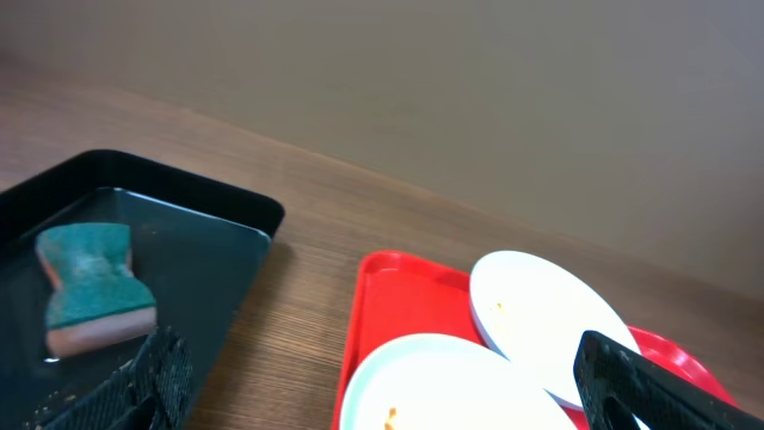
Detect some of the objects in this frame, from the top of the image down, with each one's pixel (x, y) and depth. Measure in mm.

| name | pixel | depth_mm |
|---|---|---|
| black tray | [199, 244] | 345 |
| red tray | [398, 294] | 382 |
| green sponge | [96, 302] | 232 |
| white plate | [531, 311] | 422 |
| white plate | [412, 381] | 298 |

